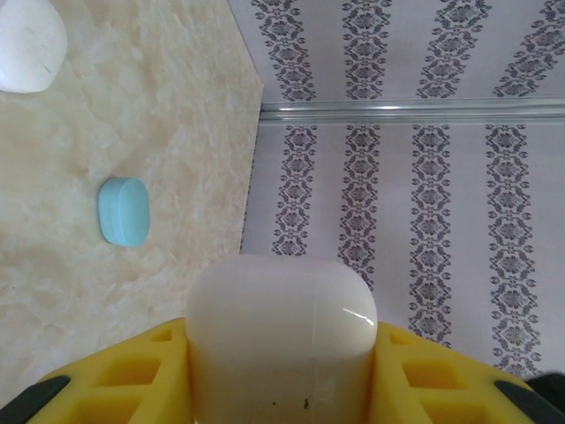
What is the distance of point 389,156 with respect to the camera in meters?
0.705

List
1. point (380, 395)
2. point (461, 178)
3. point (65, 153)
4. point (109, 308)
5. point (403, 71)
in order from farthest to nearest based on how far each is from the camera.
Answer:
point (461, 178) → point (403, 71) → point (109, 308) → point (65, 153) → point (380, 395)

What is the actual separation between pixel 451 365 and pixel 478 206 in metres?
0.669

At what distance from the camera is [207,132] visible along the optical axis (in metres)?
0.475

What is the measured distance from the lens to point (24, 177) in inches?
8.72

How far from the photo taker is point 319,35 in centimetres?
56.4

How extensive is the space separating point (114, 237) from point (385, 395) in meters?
0.272

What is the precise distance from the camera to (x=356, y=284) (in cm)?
7.7

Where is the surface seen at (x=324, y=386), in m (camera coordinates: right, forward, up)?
(0.010, 0.071, -0.035)

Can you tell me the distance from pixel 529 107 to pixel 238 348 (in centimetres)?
79.2

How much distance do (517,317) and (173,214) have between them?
0.582 m

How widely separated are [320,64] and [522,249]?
48.7 centimetres

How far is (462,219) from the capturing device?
64.1 centimetres

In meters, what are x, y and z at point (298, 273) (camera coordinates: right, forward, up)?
(0.005, 0.075, -0.013)

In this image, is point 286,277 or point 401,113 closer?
point 286,277

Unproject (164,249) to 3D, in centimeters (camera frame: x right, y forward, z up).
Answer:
(-12.5, 38.8, -3.9)

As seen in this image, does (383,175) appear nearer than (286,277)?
No

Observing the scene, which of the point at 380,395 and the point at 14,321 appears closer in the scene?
the point at 380,395

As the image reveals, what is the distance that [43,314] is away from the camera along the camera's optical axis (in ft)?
0.789

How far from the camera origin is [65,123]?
250 millimetres

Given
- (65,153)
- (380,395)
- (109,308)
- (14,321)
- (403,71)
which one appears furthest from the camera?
(403,71)

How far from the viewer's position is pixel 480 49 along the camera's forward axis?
1.799 ft

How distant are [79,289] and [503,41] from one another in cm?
65.5
